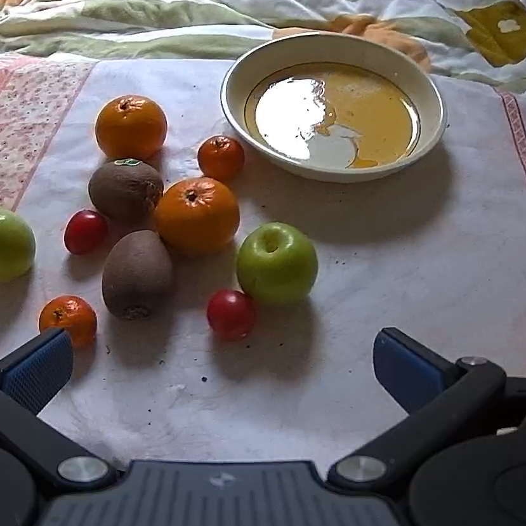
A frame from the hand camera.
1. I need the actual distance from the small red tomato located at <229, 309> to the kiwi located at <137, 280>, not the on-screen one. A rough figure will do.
6 cm.
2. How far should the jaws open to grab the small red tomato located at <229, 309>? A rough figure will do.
3 cm.
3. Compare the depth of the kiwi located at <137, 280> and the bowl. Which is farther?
The bowl.
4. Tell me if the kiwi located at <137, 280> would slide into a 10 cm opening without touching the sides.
Yes.
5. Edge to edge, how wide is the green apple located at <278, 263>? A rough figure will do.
5 cm.
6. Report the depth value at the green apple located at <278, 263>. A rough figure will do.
29 cm.
